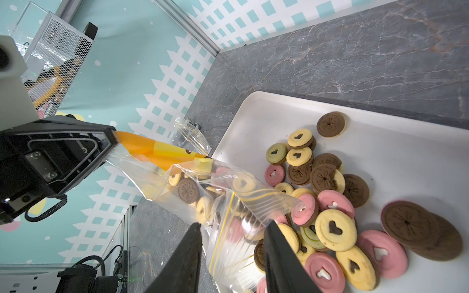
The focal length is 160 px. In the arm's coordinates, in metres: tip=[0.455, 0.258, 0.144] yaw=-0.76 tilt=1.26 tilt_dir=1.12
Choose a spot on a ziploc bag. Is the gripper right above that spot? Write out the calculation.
Ziploc bag: at (160, 166)
Going straight down, the gripper lands at: (311, 254)
Offset right in the image ≈ -0.078 m
Offset up in the image ≈ 0.064 m
Image right, in the arm's axes = (cos(yaw), sin(yaw)) = (cos(-0.76), sin(-0.76)) = (0.725, -0.689)
Image up, in the arm's axes = (-sin(yaw), cos(yaw)) = (0.689, 0.725)
Move = offset right × image right + offset up × image up = -0.078 × (0.725, -0.689) + 0.064 × (0.689, 0.725) = (-0.012, 0.100) m
Goal = tip + move = (0.455, 0.258) + (-0.012, 0.100) = (0.443, 0.358) m
Length of the move = √((-0.012)² + 0.100²) = 0.101 m
Lined up (within 0.02 m)? 0.101 ≥ 0.02, so no
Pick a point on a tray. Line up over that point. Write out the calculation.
Tray: at (409, 157)
Going straight down, the gripper lands at: (311, 254)
Offset right in the image ≈ 0.102 m
Offset up in the image ≈ 0.062 m
Image right, in the arm's axes = (cos(yaw), sin(yaw)) = (cos(-0.76), sin(-0.76)) = (0.725, -0.689)
Image up, in the arm's axes = (-sin(yaw), cos(yaw)) = (0.689, 0.725)
Move = offset right × image right + offset up × image up = 0.102 × (0.725, -0.689) + 0.062 × (0.689, 0.725) = (0.117, -0.025) m
Goal = tip + move = (0.455, 0.258) + (0.117, -0.025) = (0.572, 0.233) m
Length of the move = √(0.117² + (-0.025)²) = 0.120 m
Lined up before moving (within 0.02 m)? 0.120 ≥ 0.02, so no
